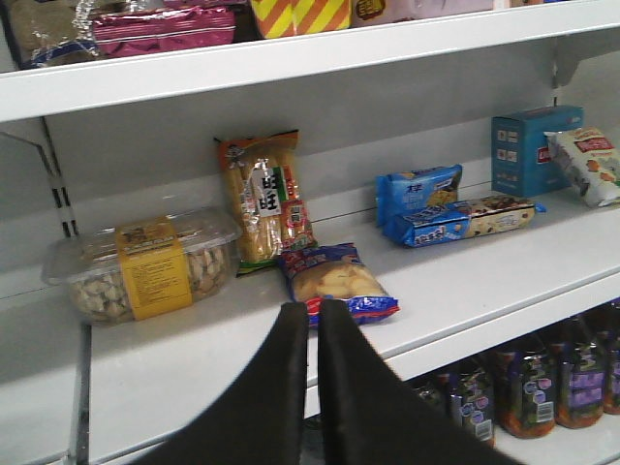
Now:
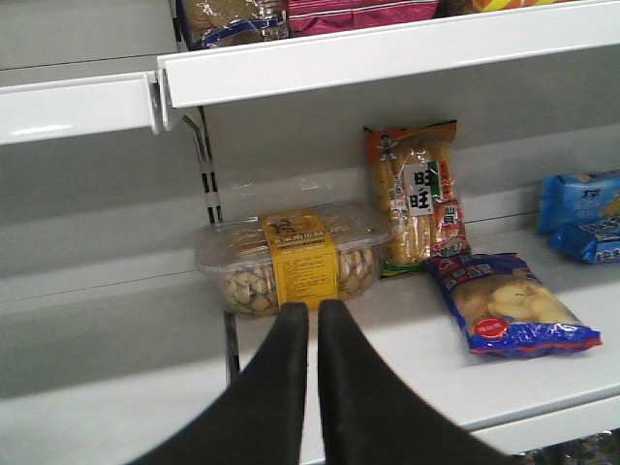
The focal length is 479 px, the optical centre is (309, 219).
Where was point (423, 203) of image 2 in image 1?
[272, 205]
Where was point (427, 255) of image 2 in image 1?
[279, 251]
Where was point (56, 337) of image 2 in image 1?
out of view
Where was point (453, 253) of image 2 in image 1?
[301, 247]
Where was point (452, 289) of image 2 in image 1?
[293, 278]
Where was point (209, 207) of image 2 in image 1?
[64, 222]
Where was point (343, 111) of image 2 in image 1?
[192, 124]
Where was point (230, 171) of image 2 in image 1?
[82, 186]
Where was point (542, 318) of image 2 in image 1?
[356, 294]
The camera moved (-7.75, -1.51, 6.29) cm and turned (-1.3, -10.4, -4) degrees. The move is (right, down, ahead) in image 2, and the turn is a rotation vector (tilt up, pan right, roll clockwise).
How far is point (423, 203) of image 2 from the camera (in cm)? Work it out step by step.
In image 1: (272, 205)
Lens distortion: small
Corrected for the turn = (272, 205) rotated by (1.3, 10.4, 4) degrees = (361, 195)
Shift in x = 361 - 423 = -62 px
Pixels from centre = 361 - 309 = 52 px
Depth = (focal length * move right - pixels from centre * move ahead) / shift = (479 * (-7.75) - 52 * 6.29) / (-62) = (-3712.25 - 327.08) / (-62) = -4039.33 / (-62) = 65.2 cm
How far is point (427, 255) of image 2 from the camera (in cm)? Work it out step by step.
In image 1: (279, 251)
Lens distortion: small
Corrected for the turn = (279, 251) rotated by (1.3, 10.4, 4) degrees = (364, 241)
Shift in x = 364 - 427 = -63 px
Pixels from centre = 364 - 309 = 55 px
Depth = (focal length * move right - pixels from centre * move ahead) / shift = (479 * (-7.75) - 55 * 6.29) / (-63) = (-3712.25 - 345.95) / (-63) = -4058.2 / (-63) = 64.4 cm
